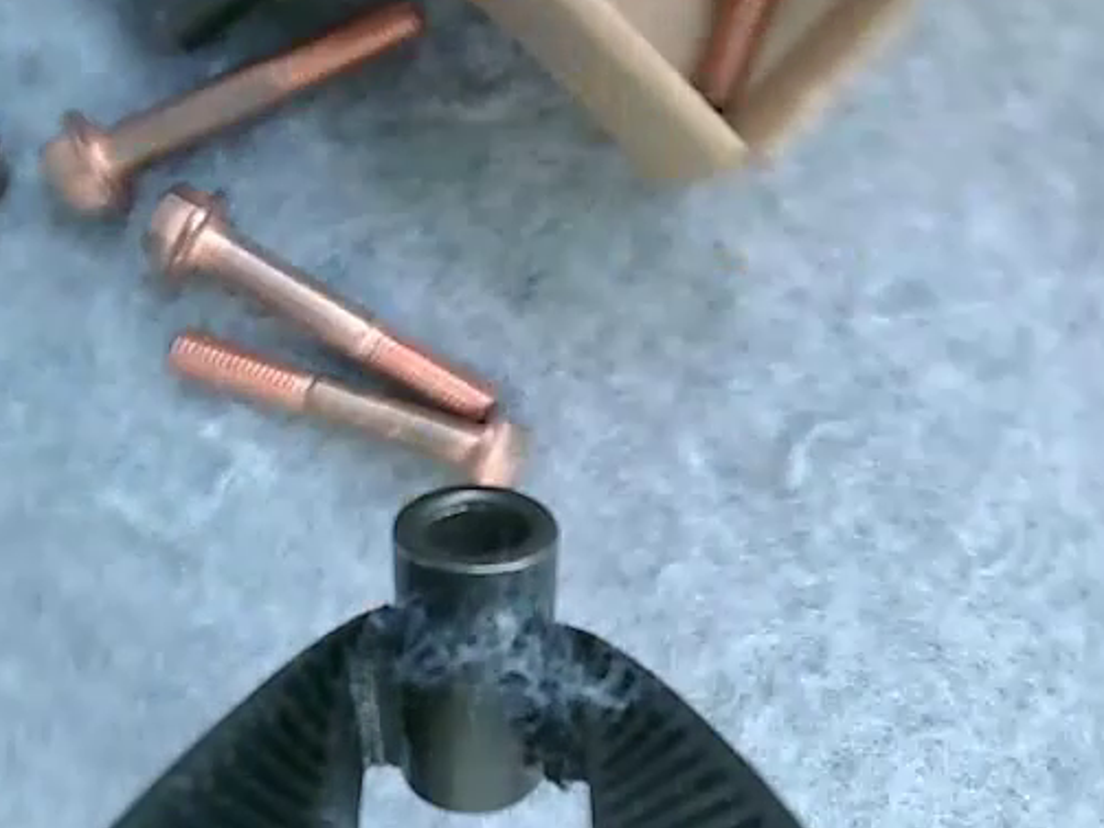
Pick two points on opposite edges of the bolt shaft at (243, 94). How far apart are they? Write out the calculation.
True size ~ 6.3 cm
Edges: (110, 154), (421, 15)
Size in pixels = sqrt((421 - 110)**2 + (154 - 15)**2) = 341 px
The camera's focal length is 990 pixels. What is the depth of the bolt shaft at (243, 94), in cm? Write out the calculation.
Depth = focal length * true size / size in pixels = 990 * 6.3 / 341 = 18.3 cm
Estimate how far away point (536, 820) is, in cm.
22.2
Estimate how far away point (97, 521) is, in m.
0.207
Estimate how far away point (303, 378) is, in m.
0.196
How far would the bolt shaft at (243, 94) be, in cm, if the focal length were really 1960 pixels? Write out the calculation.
Depth = focal length * true size / size in pixels = 1960 * 6.3 / 341 = 36.2 cm
